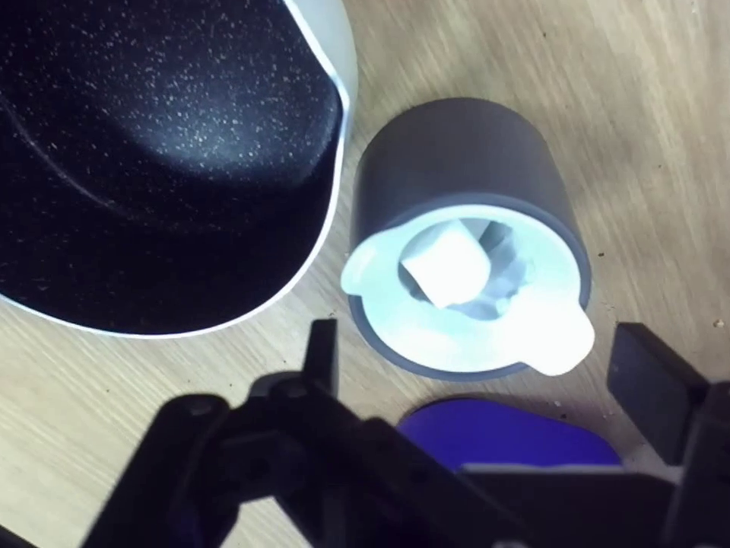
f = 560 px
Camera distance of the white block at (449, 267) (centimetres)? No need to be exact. 22
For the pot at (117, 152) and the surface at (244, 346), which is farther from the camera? surface at (244, 346)
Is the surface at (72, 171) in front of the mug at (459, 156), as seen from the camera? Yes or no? No.
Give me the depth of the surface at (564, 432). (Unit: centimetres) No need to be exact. 35
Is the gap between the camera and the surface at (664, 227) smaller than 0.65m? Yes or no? Yes.
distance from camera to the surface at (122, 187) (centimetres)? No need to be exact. 28
